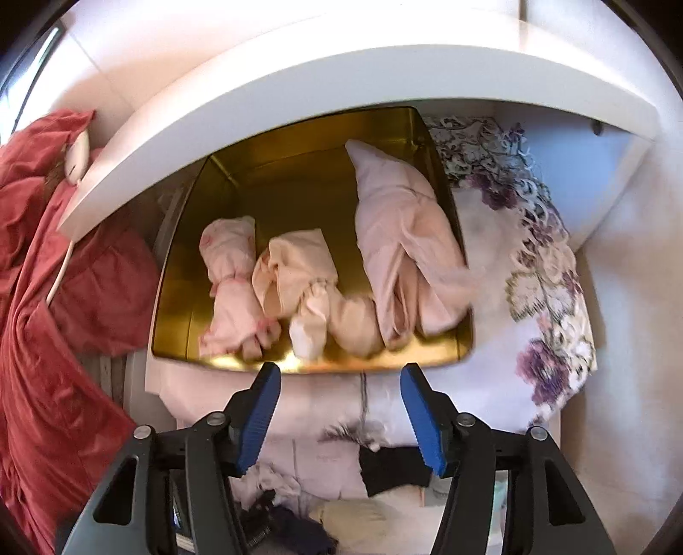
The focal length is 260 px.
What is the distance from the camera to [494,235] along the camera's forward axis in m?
0.260

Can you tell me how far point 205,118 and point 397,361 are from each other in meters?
0.229

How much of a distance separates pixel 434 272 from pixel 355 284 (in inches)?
3.96

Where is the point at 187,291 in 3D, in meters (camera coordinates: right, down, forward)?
(-0.173, 0.000, 0.269)

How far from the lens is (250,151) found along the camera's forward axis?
33.1 cm

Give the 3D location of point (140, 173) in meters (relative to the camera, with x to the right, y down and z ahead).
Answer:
(-0.146, -0.088, 0.140)

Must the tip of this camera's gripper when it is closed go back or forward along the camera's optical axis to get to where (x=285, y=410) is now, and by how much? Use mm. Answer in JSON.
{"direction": "forward", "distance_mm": 94}

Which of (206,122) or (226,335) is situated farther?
(226,335)

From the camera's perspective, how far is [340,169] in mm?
327

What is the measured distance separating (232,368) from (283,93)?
228 mm

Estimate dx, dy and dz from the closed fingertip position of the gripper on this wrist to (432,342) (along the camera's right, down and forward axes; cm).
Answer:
(8.2, 0.8, 8.8)

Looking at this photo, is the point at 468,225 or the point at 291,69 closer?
the point at 291,69

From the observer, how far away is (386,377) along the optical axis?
215 millimetres

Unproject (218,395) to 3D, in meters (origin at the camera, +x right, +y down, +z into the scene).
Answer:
(-0.124, 0.108, 0.239)

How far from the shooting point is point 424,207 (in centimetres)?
20.6

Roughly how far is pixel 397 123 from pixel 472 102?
0.144 meters

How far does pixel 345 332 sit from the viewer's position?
20.9 cm

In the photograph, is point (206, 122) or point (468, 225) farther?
point (468, 225)

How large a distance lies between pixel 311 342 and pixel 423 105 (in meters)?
0.367

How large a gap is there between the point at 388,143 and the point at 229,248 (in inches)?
9.70

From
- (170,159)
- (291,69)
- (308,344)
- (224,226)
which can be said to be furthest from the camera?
(224,226)

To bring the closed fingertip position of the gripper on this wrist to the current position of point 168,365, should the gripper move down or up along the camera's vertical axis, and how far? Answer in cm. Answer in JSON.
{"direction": "down", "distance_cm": 5.2}

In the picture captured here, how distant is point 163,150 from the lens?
12.5cm

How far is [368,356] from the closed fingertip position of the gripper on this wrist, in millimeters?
97

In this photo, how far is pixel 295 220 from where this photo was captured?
314 mm

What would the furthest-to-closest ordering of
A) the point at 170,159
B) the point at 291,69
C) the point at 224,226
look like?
the point at 224,226, the point at 170,159, the point at 291,69

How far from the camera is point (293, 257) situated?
0.735 feet
